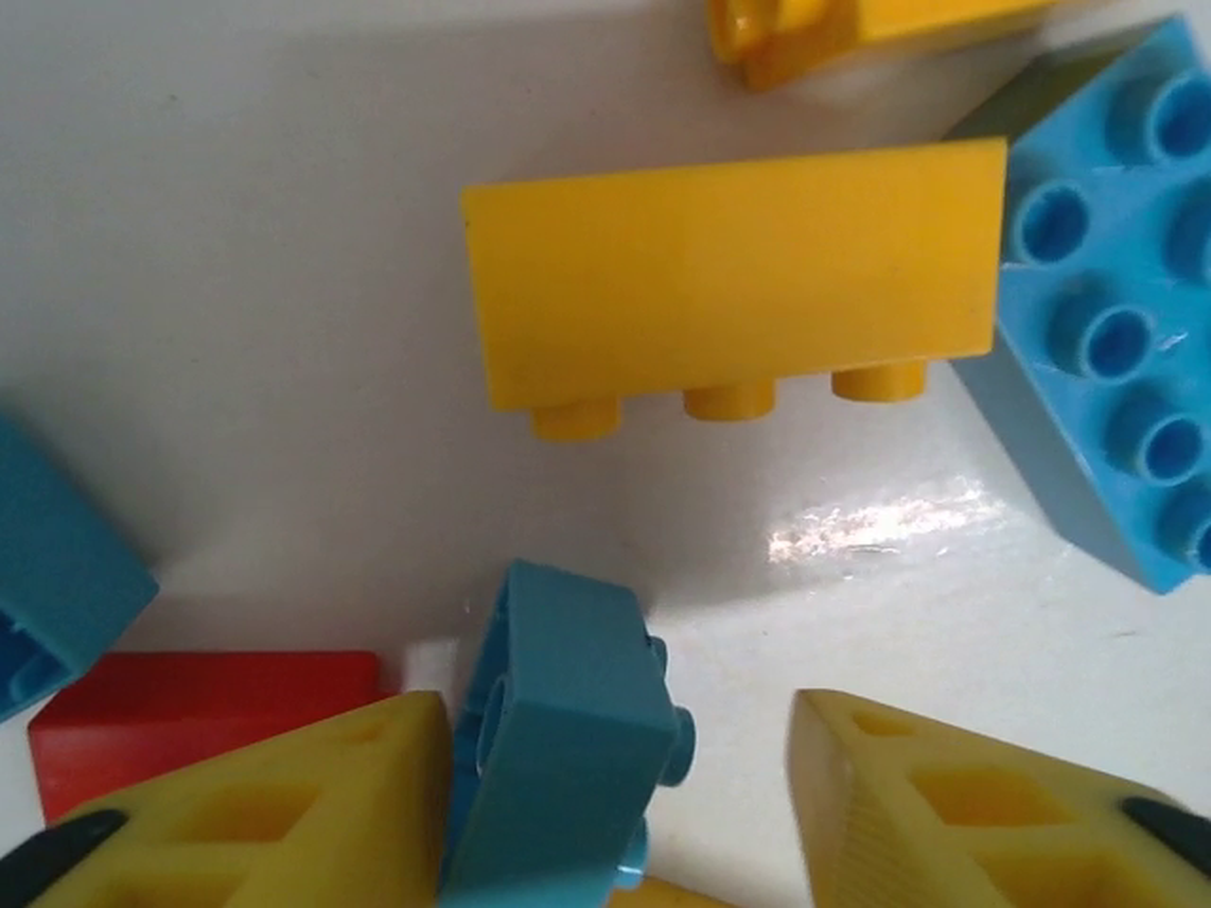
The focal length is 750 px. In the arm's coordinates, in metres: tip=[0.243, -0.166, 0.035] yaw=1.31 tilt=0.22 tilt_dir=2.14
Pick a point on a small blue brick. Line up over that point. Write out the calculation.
Small blue brick: at (568, 721)
Going straight down, the gripper lands at: (619, 729)
Offset right in the picture ≈ -0.007 m
Offset up in the picture ≈ 0.012 m
Picture right, in the arm's axes = (cos(yaw), sin(yaw)) = (cos(1.31), sin(1.31)) = (0.258, 0.966)
Picture up, in the arm's axes = (-sin(yaw), cos(yaw)) = (-0.966, 0.258)
Move = offset right × picture right + offset up × picture up = -0.007 × (0.258, 0.966) + 0.012 × (-0.966, 0.258) = (-0.013, -0.004) m
New position = tip + move = (0.243, -0.166) + (-0.013, -0.004) = (0.230, -0.170) m
Distance to move = √((-0.013)² + (-0.004)²) = 0.014 m
Lined up before the move (within 0.02 m)? 0.014 < 0.02, so yes
